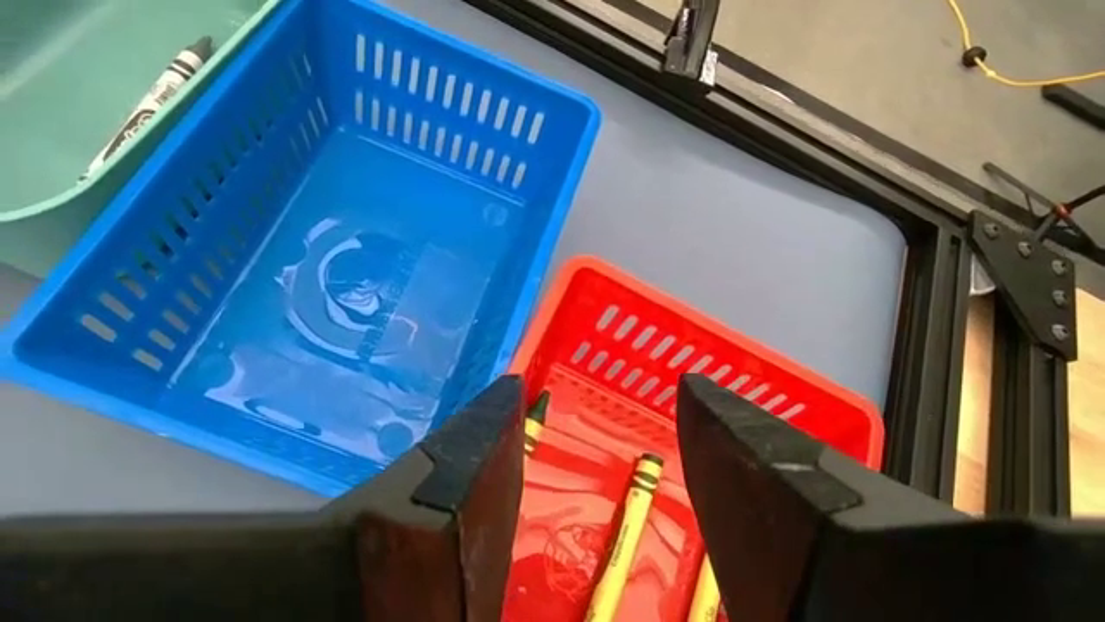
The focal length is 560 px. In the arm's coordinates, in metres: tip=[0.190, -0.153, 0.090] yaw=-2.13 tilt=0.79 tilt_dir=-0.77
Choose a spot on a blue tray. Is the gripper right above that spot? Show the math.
Blue tray: at (328, 311)
Where the gripper would land: (524, 473)
Gap right in the image ≈ -0.074 m
Gap up in the image ≈ 0.054 m
Image right, in the arm's axes = (cos(yaw), sin(yaw)) = (cos(-2.13), sin(-2.13)) = (-0.531, -0.848)
Image up, in the arm's axes = (-sin(yaw), cos(yaw)) = (0.848, -0.531)
Move = gap right * image right + gap up * image up = -0.074 * (-0.531, -0.848) + 0.054 * (0.848, -0.531) = (0.085, 0.034) m
Goal = tip + move = (0.190, -0.153) + (0.085, 0.034) = (0.275, -0.119) m
Length of the move = sqrt(0.085^2 + 0.034^2) = 0.092 m
Lined up (within 0.02 m)? 0.092 >= 0.02, so no
